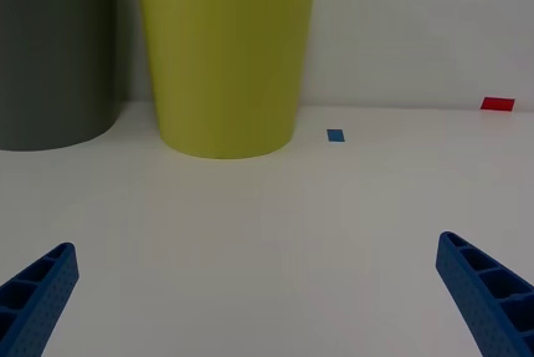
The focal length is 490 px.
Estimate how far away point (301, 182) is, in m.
0.47
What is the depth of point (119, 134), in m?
0.57
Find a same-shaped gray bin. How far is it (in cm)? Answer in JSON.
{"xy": [39, 30], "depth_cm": 47.1}
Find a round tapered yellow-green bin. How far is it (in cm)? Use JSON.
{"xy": [227, 32], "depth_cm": 45.5}
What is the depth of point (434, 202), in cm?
44.4
